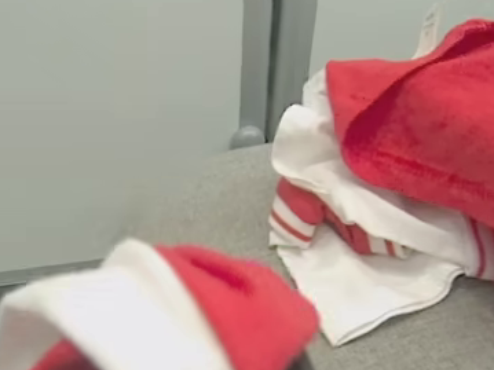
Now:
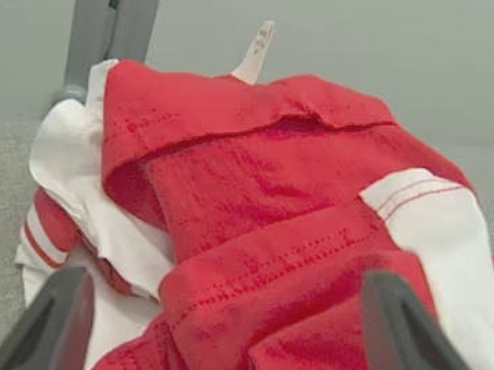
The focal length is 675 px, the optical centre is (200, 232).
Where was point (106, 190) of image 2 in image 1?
[342, 167]
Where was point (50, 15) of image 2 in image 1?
[221, 70]
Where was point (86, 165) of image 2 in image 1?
[319, 153]
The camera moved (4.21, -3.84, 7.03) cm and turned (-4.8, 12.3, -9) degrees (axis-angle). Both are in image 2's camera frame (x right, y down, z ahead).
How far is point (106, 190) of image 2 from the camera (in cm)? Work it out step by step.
In image 1: (342, 167)
Lens distortion: small
Without the rotation = (342, 167) rotated by (4.8, -12.3, 9) degrees = (209, 123)
Disparity in x = 209 - 106 = 103 px
Pixels from centre = 209 - 200 = 9 px
Depth = (focal length * move right - pixels from centre * move ahead) / disparity = (675 * 4.21 - 9 * 7.03) / 103 = (2841.75 - 63.27) / 103 = 2778.48 / 103 = 27.0 cm
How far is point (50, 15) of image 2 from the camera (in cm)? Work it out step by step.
In image 1: (221, 70)
Lens distortion: small
Without the rotation = (221, 70) rotated by (4.8, -12.3, 9) degrees = (105, 0)
Disparity in x = 105 - 50 = 55 px
Pixels from centre = 105 - 200 = -95 px
Depth = (focal length * move right - pixels from centre * move ahead) / disparity = (675 * 4.21 - (-95) * 7.03) / 55 = (2841.75 - (-667.85)) / 55 = 3509.6 / 55 = 63.8 cm
